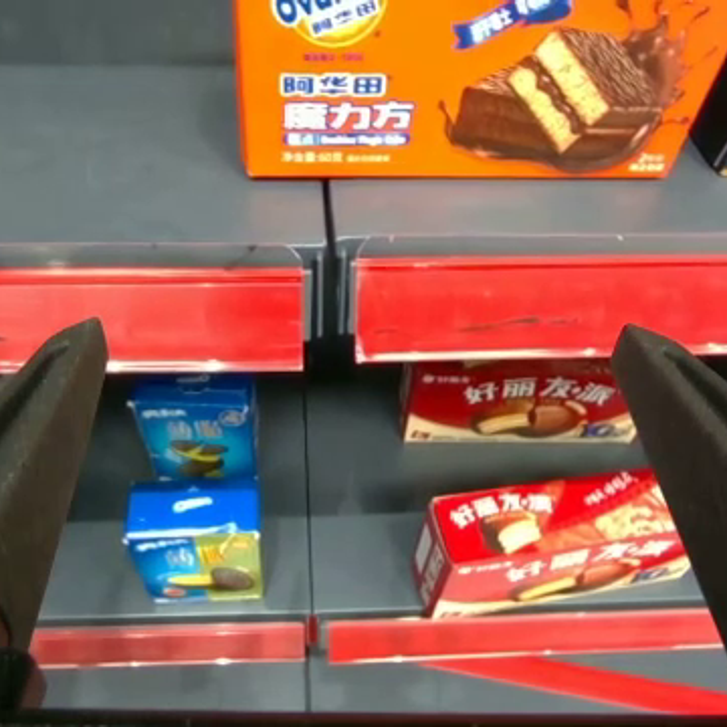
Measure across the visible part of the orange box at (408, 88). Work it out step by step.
Real size ≈ 17.1 cm
Edge pixels: (241, 88), (707, 88)
Size in pixels = 707 − 241 = 466 px
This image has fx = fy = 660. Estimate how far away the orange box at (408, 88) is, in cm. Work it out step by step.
Depth = focal length × real size ÷ size in pixels = 660 × 17.1 ÷ 466 = 24.2 cm
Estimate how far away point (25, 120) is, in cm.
29.8
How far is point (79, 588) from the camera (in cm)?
56.8
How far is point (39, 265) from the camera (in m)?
0.24
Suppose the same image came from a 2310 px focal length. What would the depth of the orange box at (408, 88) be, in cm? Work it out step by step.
Depth = focal length × real size ÷ size in pixels = 2310 × 17.1 ÷ 466 = 84.8 cm
